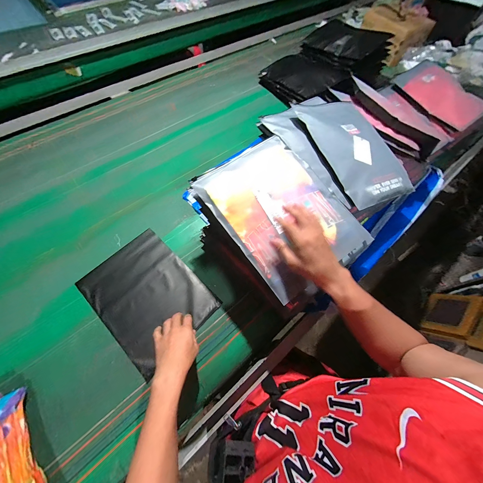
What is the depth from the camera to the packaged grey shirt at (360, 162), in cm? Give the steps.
Edge pixels: (326, 103), (387, 200)
Physical size parallel to the image plane ≈ 30.5 cm
Size in pixels = sqrt((387 - 326)^2 + (200 - 103)^2) = 115 px
Focal length ≈ 220 px
Distance = focal length * physical size / size in pixels = 220 * 30.5 / 115 = 58.3 cm
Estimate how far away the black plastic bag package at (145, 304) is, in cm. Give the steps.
Edge pixels: (76, 283), (149, 381)
Physical size parallel to the image plane ≈ 35.0 cm
Size in pixels = sqrt((149 - 76)^2 + (381 - 283)^2) = 122 px
Distance = focal length * physical size / size in pixels = 220 * 35.0 / 122 = 63.1 cm
